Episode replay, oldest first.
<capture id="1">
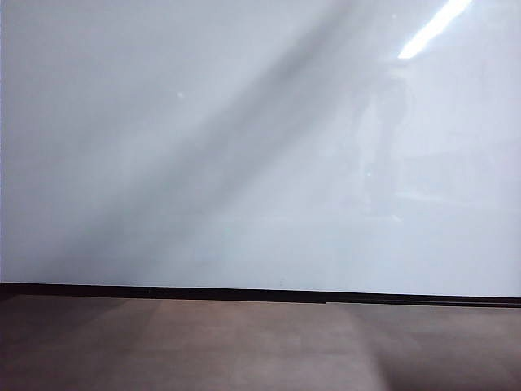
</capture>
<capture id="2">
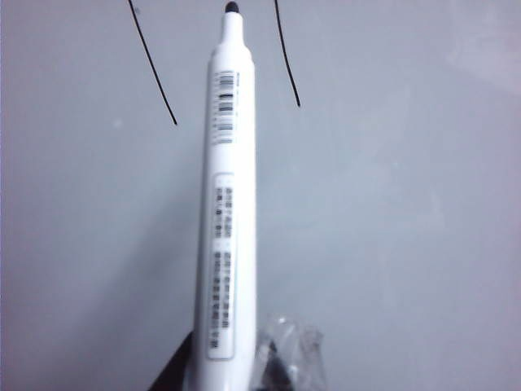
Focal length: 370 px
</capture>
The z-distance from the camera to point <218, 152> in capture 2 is 9.8 cm.
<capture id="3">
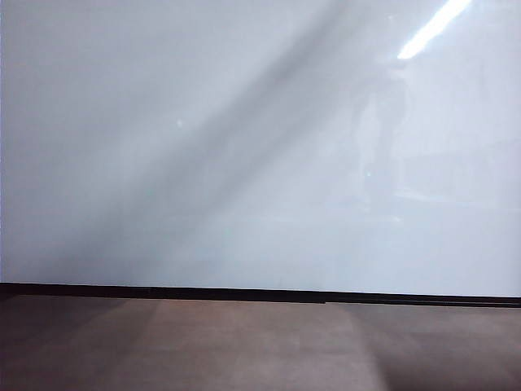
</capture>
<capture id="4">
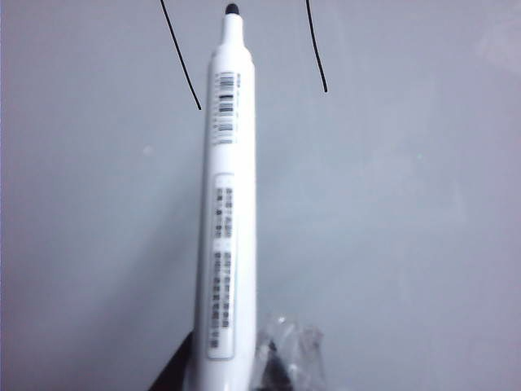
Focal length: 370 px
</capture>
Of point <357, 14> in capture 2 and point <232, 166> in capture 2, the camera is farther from point <357, 14> in capture 2.
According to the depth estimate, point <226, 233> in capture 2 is 9.0 cm from the camera.
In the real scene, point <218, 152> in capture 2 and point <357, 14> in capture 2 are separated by 20.3 cm, point to point.
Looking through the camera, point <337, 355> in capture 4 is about 35.9 cm away.
